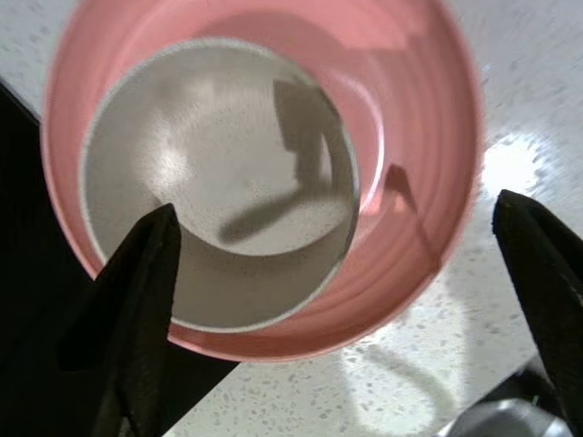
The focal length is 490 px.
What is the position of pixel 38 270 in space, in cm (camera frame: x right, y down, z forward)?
(-14.4, 2.9, 27.7)

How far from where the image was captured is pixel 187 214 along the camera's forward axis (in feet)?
0.799

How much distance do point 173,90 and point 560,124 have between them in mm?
168

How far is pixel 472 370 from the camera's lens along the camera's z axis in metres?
0.232

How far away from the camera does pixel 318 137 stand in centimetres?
22.4

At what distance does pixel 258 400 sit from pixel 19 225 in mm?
166

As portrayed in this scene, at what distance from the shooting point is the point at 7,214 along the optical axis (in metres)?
0.276

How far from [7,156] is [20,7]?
7.8 cm

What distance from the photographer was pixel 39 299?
280mm

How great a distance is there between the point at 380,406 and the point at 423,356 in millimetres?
35

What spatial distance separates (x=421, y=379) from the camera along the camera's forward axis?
0.779 ft

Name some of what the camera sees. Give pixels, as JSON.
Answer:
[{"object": "pink plate", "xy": [409, 63]}, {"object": "cream bowl", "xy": [218, 184]}]

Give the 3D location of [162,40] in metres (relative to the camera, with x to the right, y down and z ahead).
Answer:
(-0.062, -0.085, 0.238)

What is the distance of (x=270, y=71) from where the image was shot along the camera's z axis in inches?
8.31

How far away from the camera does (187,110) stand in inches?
8.98
